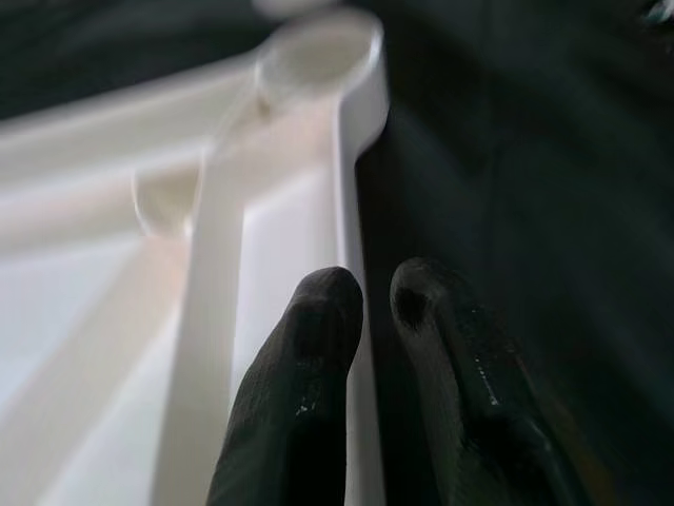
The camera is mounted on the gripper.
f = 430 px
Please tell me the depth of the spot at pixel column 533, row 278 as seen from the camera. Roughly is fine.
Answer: ~6 inches.
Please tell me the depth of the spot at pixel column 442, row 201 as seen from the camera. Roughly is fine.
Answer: ~7 inches.
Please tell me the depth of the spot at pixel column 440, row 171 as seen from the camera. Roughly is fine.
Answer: ~7 inches.
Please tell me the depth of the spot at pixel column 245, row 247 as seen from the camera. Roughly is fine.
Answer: ~7 inches.
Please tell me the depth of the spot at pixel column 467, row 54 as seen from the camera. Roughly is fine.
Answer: ~9 inches.
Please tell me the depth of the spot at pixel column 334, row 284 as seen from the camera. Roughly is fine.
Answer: ~3 inches.
